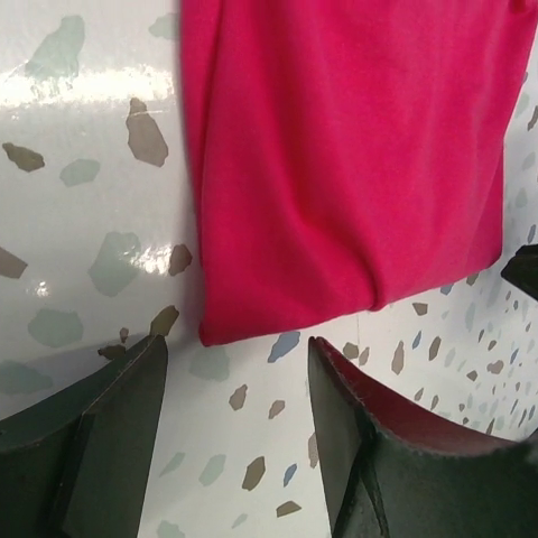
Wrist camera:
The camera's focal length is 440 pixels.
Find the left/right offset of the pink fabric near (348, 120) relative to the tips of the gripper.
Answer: 4.0 centimetres right, approximately.
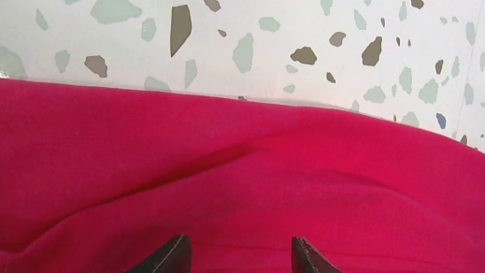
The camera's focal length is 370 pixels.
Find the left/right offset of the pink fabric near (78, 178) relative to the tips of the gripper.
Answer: 7.1 centimetres left, approximately.
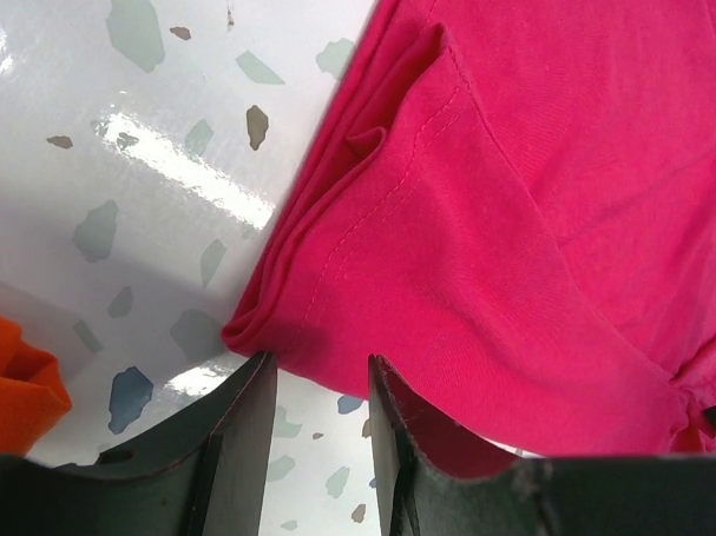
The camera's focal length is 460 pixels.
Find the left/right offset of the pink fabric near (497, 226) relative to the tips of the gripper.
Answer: 7.1 centimetres right, approximately.
